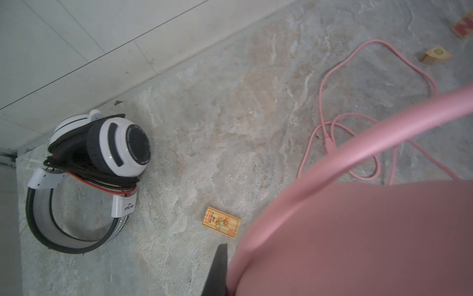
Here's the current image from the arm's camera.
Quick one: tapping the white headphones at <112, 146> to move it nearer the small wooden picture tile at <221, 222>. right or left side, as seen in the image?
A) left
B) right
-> A)
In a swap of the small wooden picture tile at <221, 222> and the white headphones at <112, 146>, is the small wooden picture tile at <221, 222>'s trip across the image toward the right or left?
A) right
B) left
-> B)
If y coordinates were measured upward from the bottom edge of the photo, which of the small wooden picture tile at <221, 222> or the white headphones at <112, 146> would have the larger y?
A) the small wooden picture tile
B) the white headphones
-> B)
